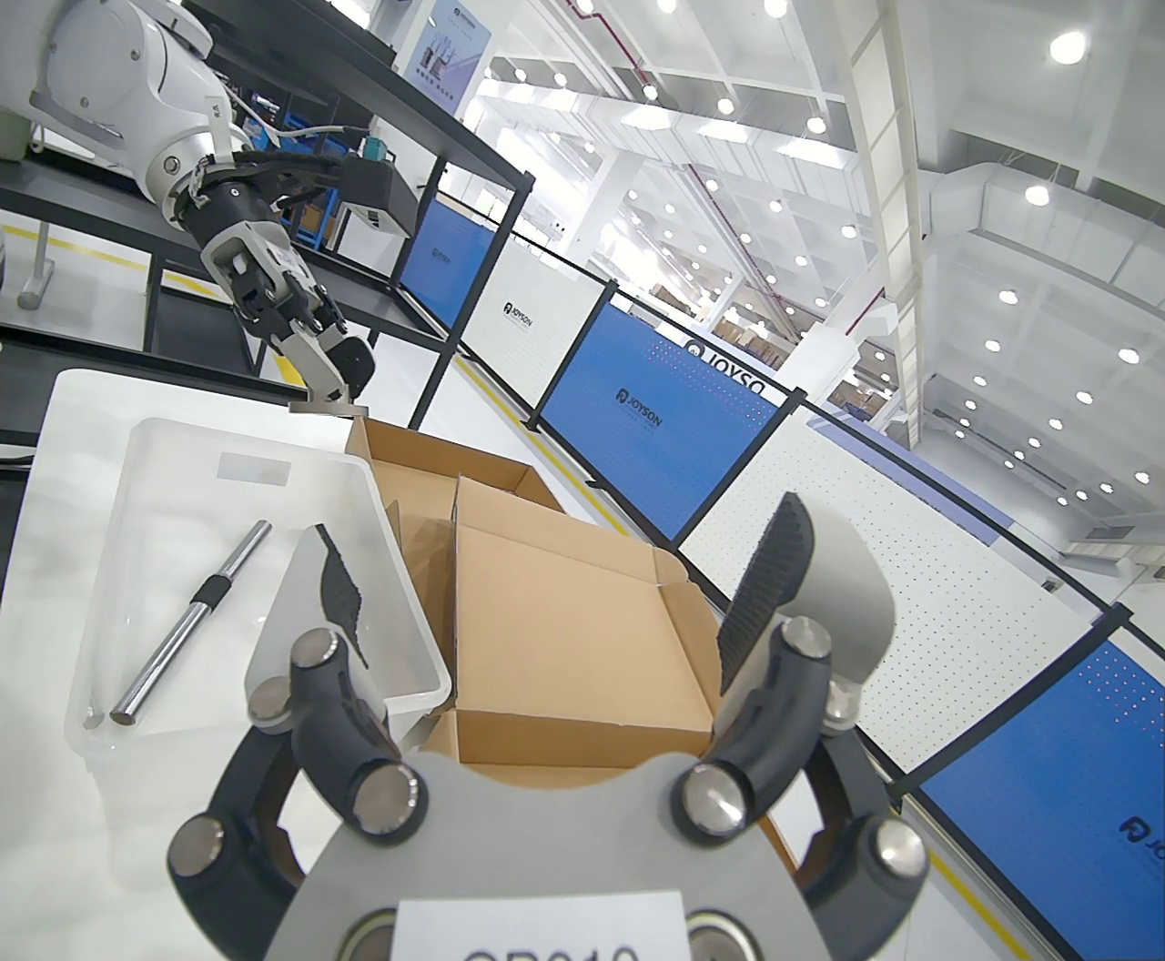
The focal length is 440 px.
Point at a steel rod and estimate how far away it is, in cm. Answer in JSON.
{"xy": [186, 628], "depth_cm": 31.4}
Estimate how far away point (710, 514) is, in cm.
235.7
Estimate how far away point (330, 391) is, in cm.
31.1
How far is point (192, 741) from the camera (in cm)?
21.4
